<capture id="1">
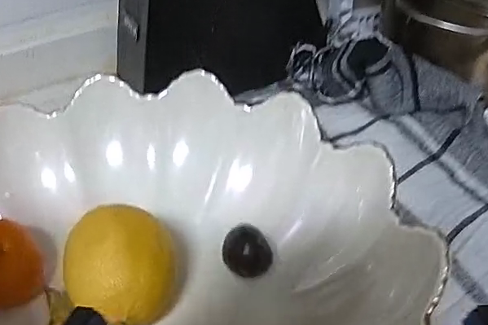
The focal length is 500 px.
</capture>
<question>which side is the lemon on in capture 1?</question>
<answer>left</answer>
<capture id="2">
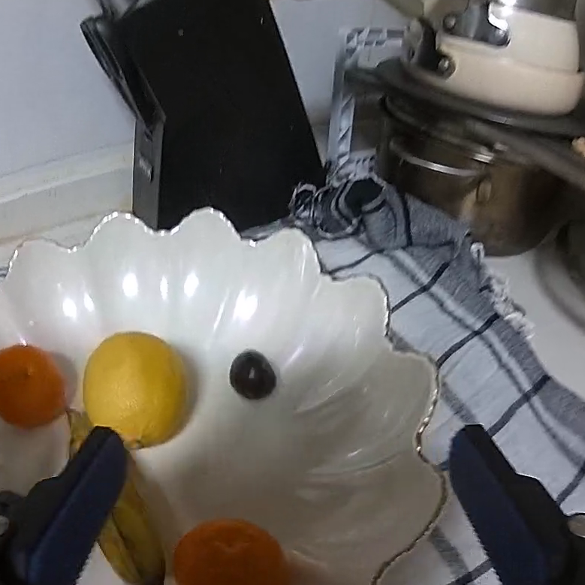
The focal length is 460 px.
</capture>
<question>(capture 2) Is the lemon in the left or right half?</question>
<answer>left</answer>
